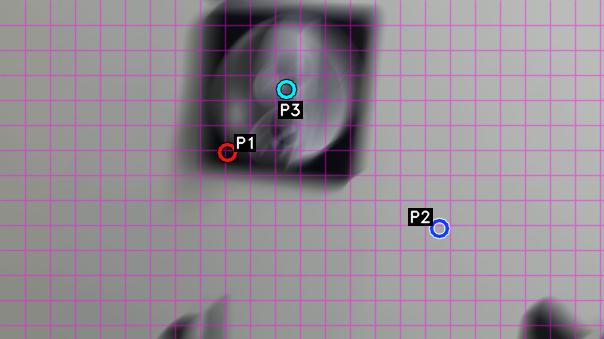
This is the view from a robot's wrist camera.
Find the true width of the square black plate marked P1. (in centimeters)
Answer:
9.2cm.
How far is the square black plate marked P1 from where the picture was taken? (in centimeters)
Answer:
33.5cm.
